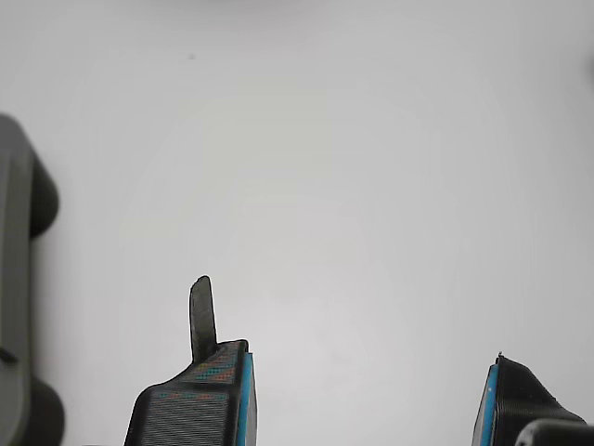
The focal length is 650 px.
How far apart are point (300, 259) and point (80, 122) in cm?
15.2

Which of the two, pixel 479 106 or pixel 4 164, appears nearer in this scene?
pixel 4 164

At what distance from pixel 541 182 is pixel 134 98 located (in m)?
0.23

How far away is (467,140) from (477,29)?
0.09 metres

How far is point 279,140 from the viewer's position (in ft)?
1.09

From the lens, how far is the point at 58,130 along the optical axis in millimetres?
337

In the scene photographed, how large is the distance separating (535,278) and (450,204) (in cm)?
5.8

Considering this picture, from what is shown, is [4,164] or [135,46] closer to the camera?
[4,164]

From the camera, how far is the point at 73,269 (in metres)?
0.30

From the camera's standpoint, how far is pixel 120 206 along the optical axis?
1.040 feet

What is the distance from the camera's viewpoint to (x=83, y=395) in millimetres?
275

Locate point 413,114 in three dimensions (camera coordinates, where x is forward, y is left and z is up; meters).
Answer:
(0.342, -0.058, 0.067)

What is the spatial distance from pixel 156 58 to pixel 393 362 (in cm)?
22.1

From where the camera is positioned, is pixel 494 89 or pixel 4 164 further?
pixel 494 89

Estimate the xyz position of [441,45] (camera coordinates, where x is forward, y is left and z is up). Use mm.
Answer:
(365, -81, 117)

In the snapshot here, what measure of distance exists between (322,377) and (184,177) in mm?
125

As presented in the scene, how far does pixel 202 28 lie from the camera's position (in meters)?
0.37

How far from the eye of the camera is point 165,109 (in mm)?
343

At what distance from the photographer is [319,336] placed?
0.29m

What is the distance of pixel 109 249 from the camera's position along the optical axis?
307 mm

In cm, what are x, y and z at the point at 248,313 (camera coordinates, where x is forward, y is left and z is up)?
(29.4, 2.7, -3.5)
